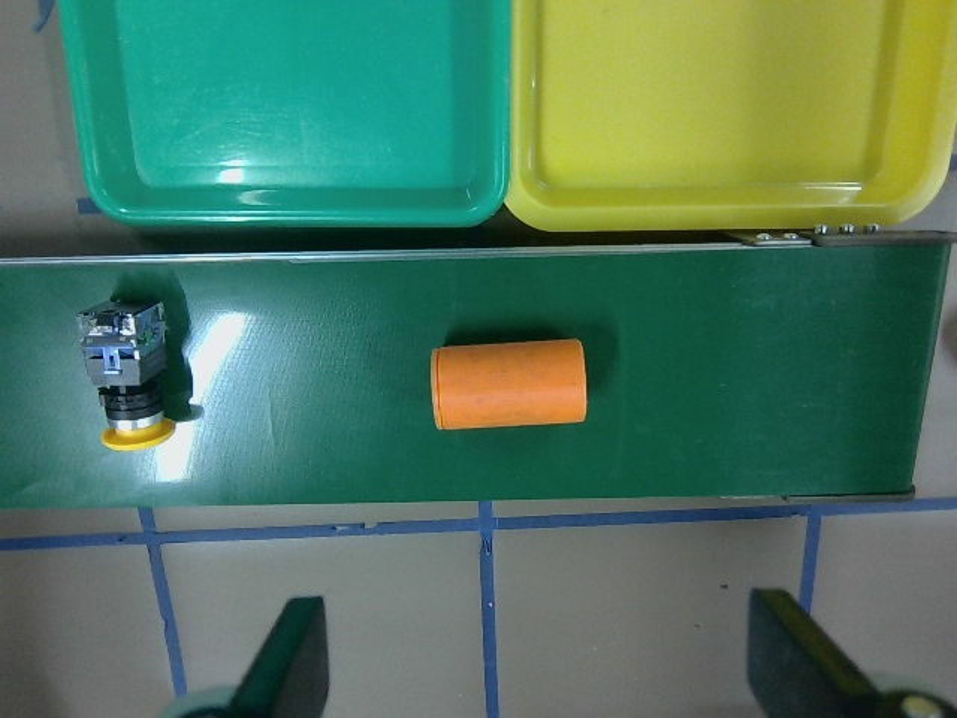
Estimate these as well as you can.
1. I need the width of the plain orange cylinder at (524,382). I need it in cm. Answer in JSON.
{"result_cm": 4.4}
